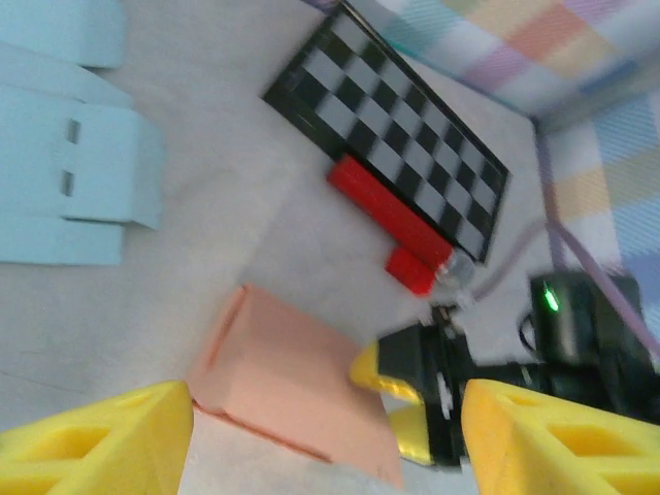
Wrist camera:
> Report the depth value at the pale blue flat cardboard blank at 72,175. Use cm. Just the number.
31.3
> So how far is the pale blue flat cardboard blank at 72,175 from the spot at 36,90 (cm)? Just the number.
7.3
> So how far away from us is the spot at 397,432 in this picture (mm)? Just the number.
365
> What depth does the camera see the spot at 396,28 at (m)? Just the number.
0.605
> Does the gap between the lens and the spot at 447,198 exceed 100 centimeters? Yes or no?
no
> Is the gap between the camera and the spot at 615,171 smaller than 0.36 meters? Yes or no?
no
